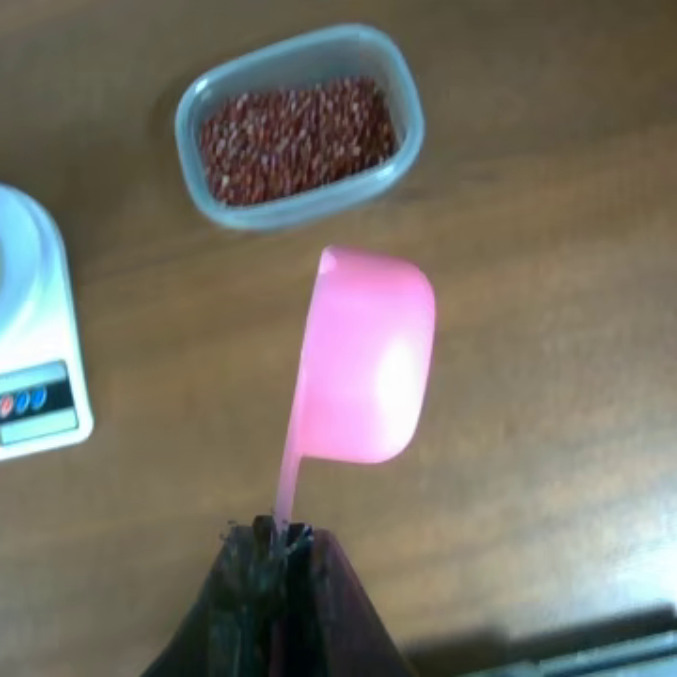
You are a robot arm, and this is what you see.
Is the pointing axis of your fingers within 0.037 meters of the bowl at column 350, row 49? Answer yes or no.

No.

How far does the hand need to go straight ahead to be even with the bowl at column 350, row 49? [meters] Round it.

0.39 meters.

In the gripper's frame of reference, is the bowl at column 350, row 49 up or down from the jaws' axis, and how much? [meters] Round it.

Up: 0.08 meters.

